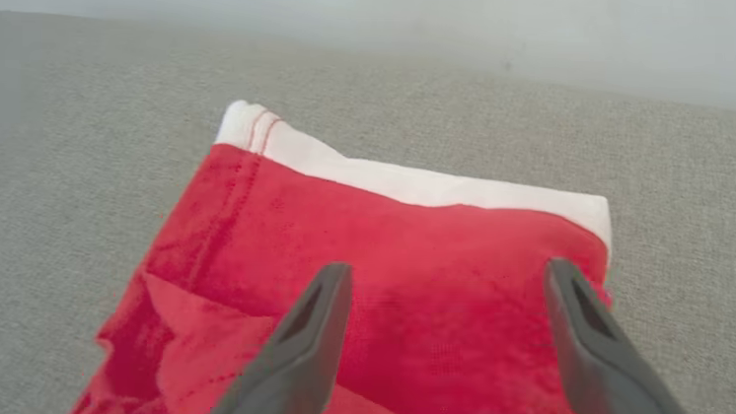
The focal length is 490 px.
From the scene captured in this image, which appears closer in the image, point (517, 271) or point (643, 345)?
point (517, 271)

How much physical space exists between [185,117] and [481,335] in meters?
0.25

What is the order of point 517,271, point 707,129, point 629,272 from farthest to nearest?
point 707,129 > point 629,272 > point 517,271

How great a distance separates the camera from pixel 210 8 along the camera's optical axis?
55.3cm

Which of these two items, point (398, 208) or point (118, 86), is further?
point (118, 86)

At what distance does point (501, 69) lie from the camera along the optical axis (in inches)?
17.80

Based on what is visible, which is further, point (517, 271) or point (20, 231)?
point (20, 231)

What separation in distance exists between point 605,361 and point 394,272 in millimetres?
93

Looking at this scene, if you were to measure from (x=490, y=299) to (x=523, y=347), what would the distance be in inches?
0.73

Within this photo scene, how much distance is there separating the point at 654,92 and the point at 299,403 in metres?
0.43

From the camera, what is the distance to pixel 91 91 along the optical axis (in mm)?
376

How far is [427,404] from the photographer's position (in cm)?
14.3

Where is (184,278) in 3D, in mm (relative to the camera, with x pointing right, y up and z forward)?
(-62, -25, 179)

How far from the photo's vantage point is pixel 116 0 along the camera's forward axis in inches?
23.71

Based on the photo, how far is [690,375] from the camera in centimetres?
15.7

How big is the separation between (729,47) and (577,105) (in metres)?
0.18

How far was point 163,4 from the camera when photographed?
57.6cm

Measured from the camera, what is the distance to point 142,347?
0.560 ft

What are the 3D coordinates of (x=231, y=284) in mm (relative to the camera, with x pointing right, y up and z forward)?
(-47, -27, 177)

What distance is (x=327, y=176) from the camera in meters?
0.20

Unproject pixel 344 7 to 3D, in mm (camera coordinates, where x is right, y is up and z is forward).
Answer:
(-18, 185, 483)

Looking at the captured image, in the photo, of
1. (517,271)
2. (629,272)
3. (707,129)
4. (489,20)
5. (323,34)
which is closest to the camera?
(517,271)

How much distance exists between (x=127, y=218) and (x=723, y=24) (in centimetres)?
42.4
